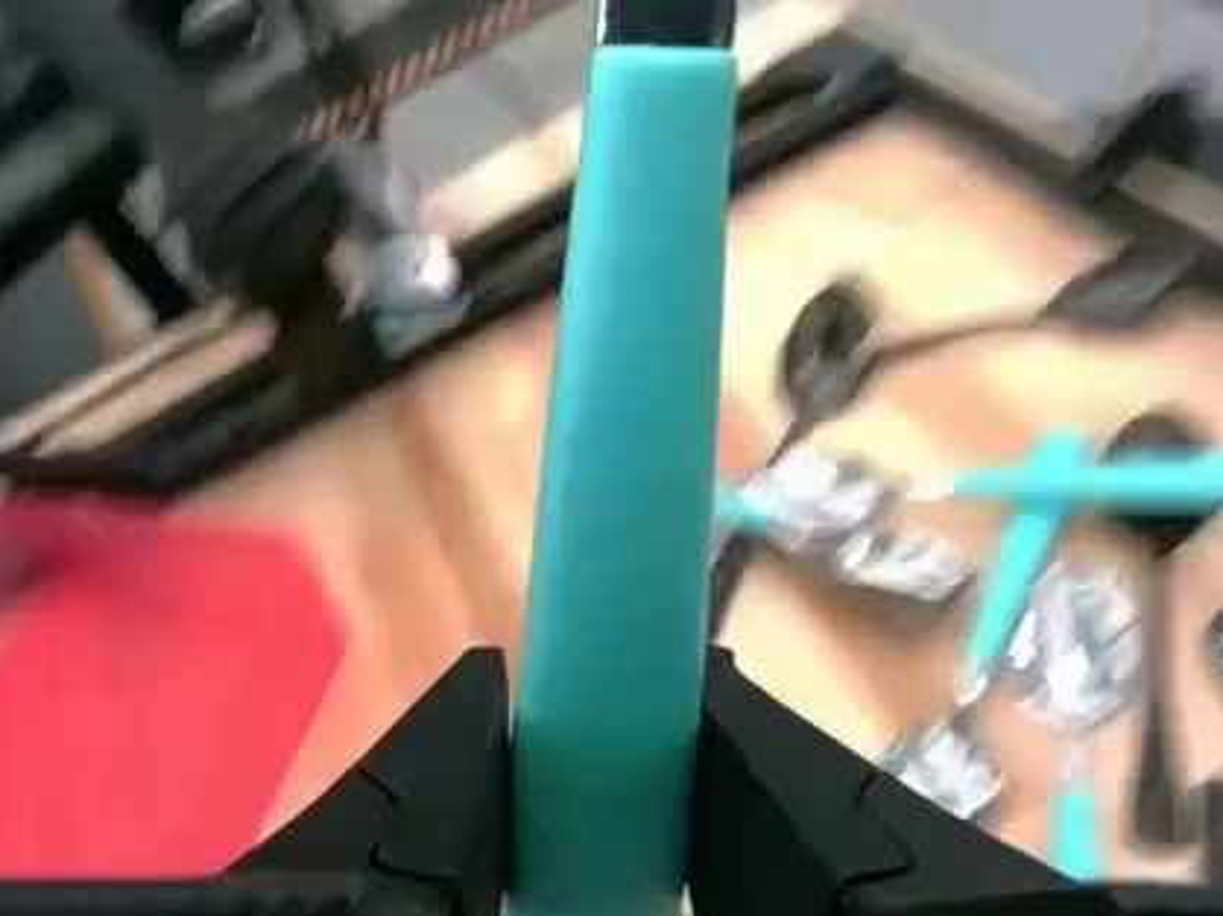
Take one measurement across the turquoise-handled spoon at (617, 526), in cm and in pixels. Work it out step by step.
Real span ≈ 1.5 cm
Endpoints: (536, 519), (705, 535)
Apparent span = √((705 - 536)² + (535 - 519)²) = 170 px
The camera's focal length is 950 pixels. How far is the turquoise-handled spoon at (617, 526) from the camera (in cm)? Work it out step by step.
Distance from the camera = focal length × real span / apparent span = 950 × 1.5 / 170 = 8.4 cm
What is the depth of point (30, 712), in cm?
51.4
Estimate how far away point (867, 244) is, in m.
0.508
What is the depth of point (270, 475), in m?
0.568
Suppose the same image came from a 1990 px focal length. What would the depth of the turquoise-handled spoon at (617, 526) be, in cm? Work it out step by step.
Distance from the camera = focal length × real span / apparent span = 1990 × 1.5 / 170 = 17.6 cm
